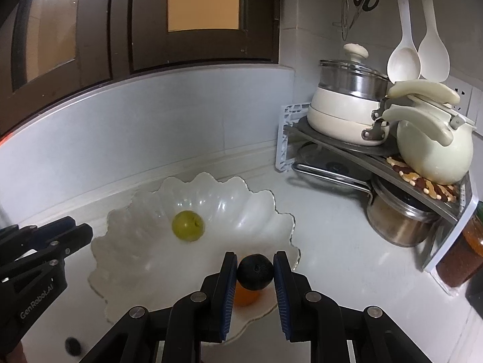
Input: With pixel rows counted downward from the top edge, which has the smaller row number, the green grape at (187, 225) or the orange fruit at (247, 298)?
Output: the green grape
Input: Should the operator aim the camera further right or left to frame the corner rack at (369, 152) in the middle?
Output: right
